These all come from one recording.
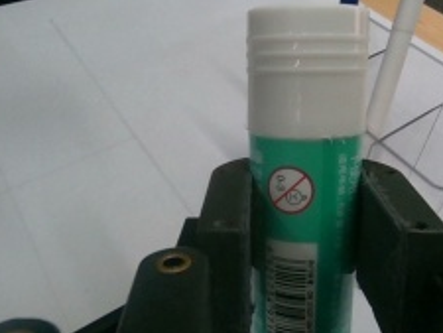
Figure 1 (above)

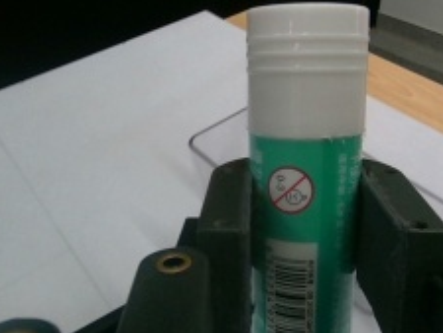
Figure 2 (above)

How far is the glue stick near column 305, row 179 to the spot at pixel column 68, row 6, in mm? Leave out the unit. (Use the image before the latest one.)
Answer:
448
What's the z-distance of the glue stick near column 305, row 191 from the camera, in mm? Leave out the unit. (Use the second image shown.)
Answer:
86
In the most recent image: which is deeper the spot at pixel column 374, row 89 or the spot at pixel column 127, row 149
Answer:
spot at pixel column 374, row 89
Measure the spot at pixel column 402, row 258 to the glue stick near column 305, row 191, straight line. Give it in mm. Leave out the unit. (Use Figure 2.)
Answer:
23
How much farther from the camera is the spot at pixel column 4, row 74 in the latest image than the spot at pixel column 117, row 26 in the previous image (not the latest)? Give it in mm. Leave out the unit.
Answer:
354
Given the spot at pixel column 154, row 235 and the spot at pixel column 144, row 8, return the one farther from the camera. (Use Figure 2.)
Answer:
spot at pixel column 144, row 8
